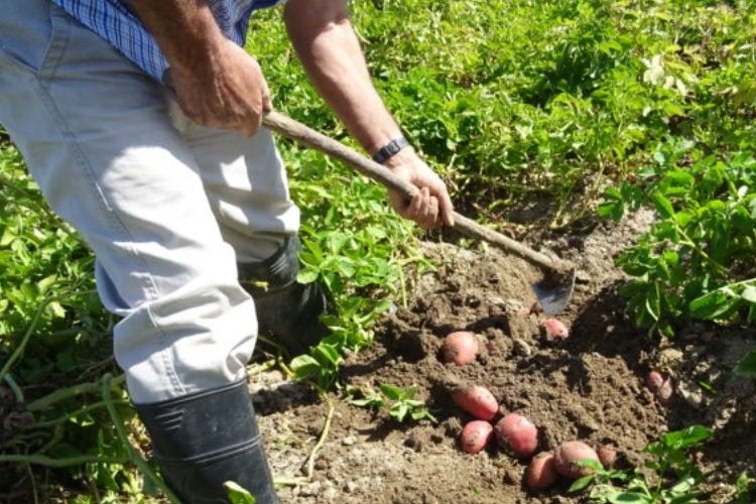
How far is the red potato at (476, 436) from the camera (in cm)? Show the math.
Endpoints: (476, 419), (476, 453)
True size ~ 9.2 cm
Apparent size = 453 - 419 = 34 px
Focal length ~ 1000 px
Depth = focal length * true size / apparent size = 1000 * 9.2 / 34 = 270.6 cm
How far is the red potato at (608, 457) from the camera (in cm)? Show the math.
Endpoints: (607, 444), (607, 467)
True size ~ 6.1 cm
Apparent size = 467 - 444 = 23 px
Depth = focal length * true size / apparent size = 1000 * 6.1 / 23 = 265.2 cm
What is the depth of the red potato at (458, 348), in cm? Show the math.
Endpoints: (440, 348), (479, 348)
True size ~ 11.7 cm
Apparent size = 479 - 440 = 39 px
Depth = focal length * true size / apparent size = 1000 * 11.7 / 39 = 300.0 cm
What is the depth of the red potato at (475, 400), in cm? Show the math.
Endpoints: (455, 387), (497, 415)
True size ~ 13.8 cm
Apparent size = sqrt((497 - 455)**2 + (415 - 387)**2) = 50 px
Depth = focal length * true size / apparent size = 1000 * 13.8 / 50 = 276.0 cm
